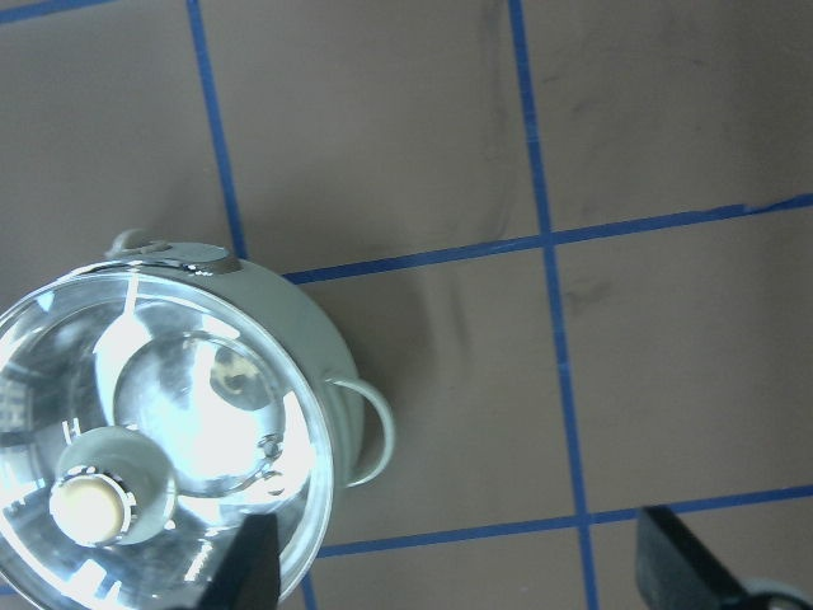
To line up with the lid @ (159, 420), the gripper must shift left.
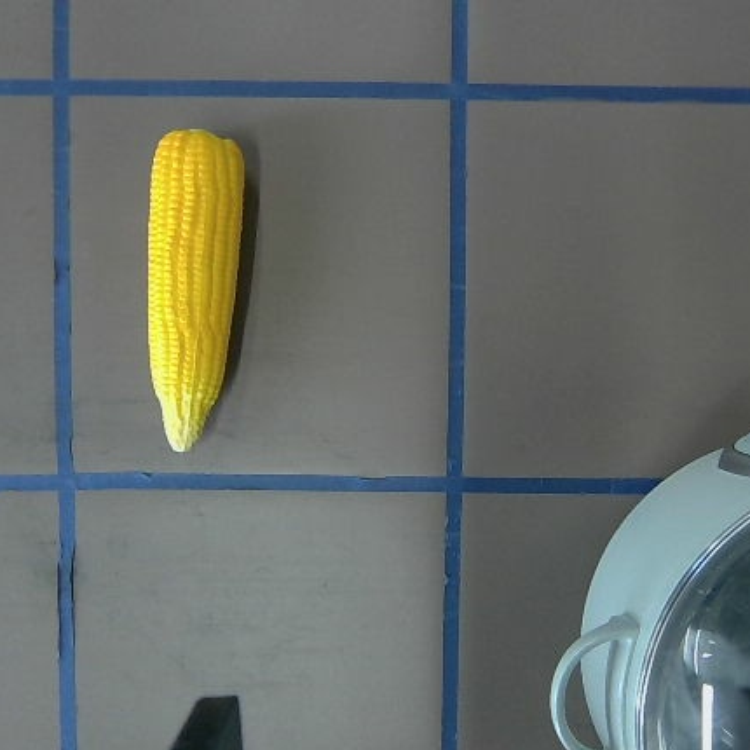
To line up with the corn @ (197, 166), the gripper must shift left.
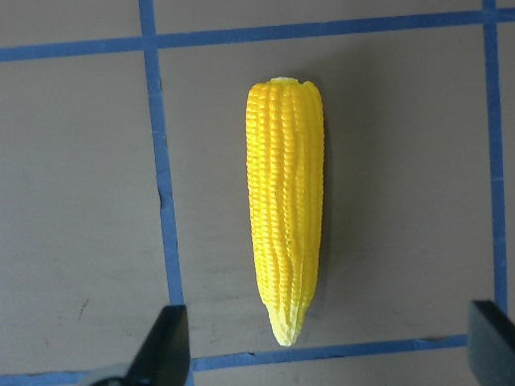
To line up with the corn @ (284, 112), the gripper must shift left.
